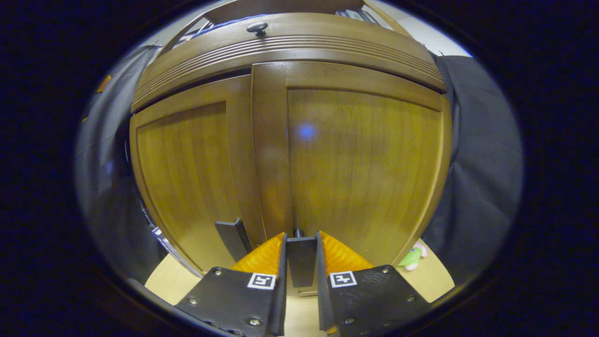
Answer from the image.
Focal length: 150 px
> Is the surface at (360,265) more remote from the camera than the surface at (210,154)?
No
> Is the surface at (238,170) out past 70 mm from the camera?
Yes
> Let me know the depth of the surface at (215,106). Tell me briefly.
Approximately 122 mm.
